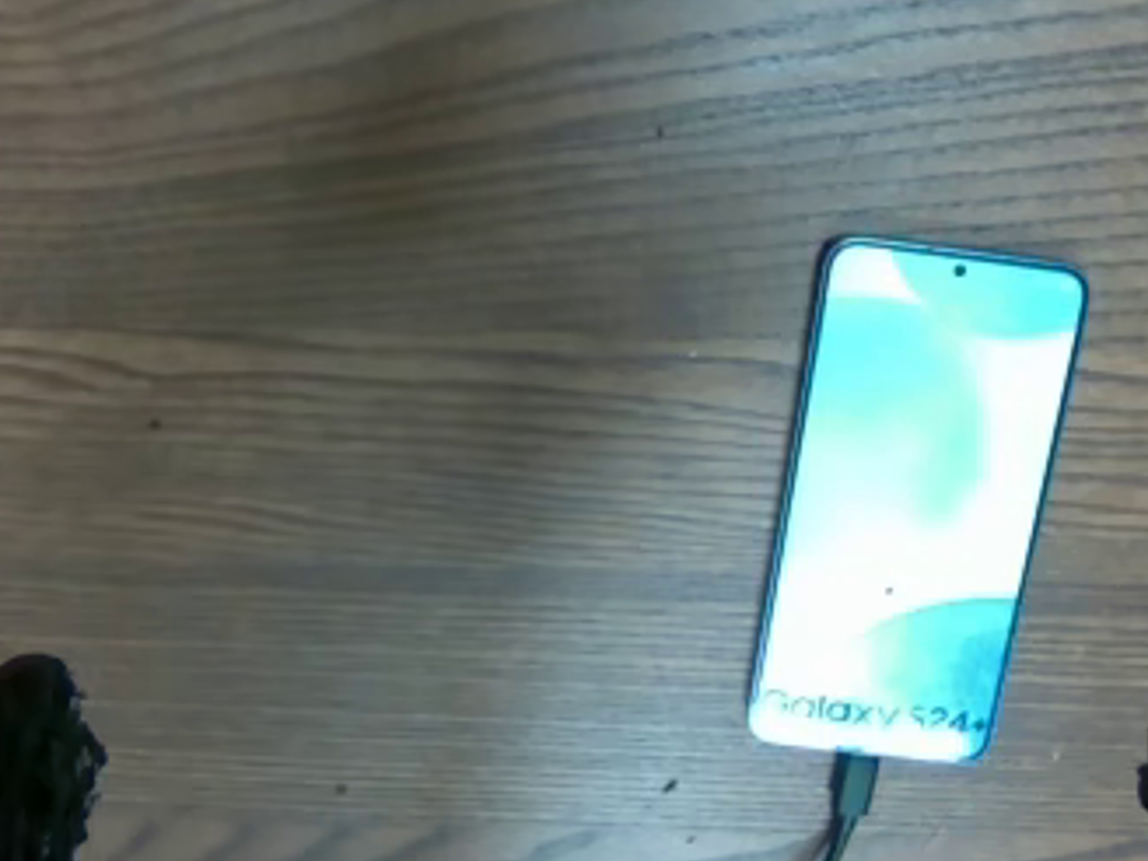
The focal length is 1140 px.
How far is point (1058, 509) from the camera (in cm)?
34.2
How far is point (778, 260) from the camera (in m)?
0.324
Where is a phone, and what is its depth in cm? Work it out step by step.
Location: (946, 323)
Endpoints: (785, 481), (1037, 523)
Size in pixels = sqrt((1037 - 785)^2 + (523 - 481)^2) = 255 px
Real size ≈ 7.5 cm
Depth = focal length * real size / size in pixels = 1140 * 7.5 / 255 = 33.5 cm
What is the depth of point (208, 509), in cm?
33.9
